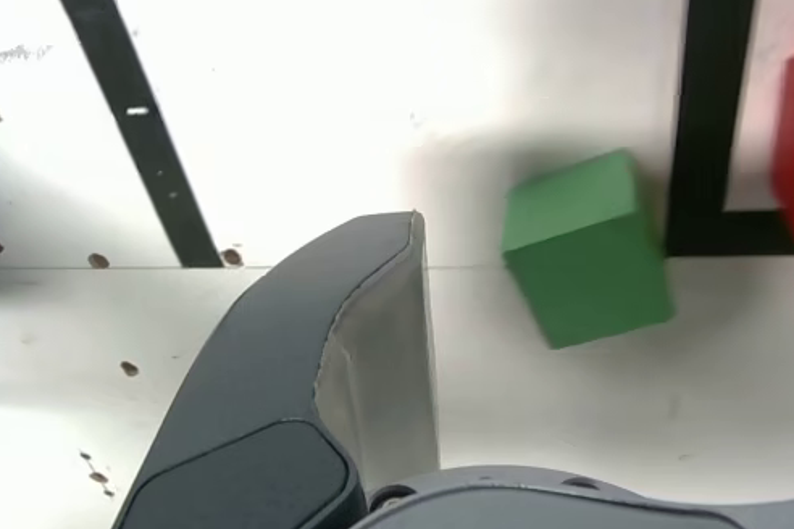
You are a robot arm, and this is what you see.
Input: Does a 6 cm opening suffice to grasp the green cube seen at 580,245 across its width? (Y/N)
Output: Y
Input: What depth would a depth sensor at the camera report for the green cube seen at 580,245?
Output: 17.4 cm
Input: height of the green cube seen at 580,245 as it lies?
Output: 4.2 cm
